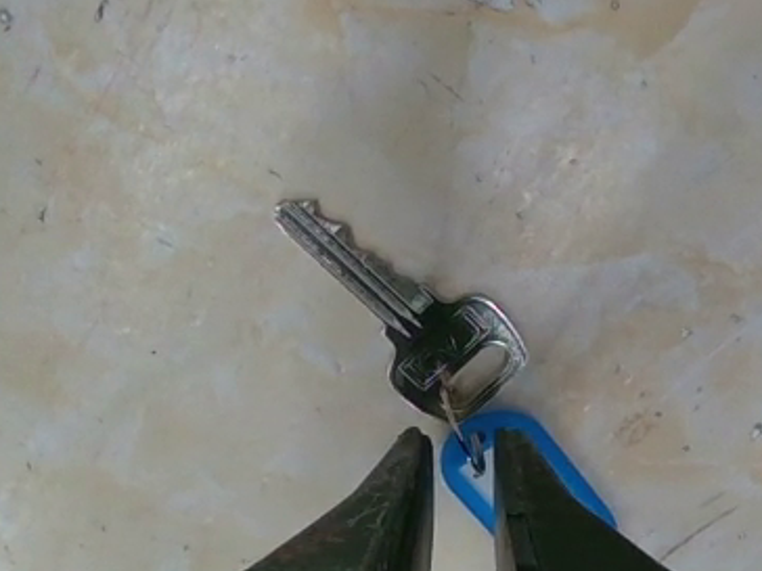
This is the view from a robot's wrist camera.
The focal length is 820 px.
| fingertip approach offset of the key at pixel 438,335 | 1.6 cm |
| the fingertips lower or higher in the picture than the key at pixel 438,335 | lower |
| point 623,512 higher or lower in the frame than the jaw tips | lower |
